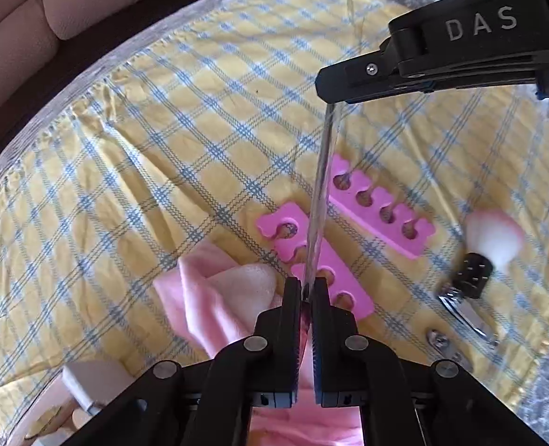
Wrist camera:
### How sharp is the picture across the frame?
The picture is somewhat soft, with noticeable blur toward the lower right.

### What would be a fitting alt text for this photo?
A black gripper reaches over a checked cloth scattered with pink items and small metal objects.

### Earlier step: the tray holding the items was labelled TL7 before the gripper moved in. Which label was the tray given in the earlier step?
TL7

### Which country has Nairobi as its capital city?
Nairobi is the capital of Kenya.

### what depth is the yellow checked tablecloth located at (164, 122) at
9.0 inches

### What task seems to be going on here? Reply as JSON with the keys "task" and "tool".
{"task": "handling or picking up small items on a cloth-covered surface", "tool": "black gripper"}

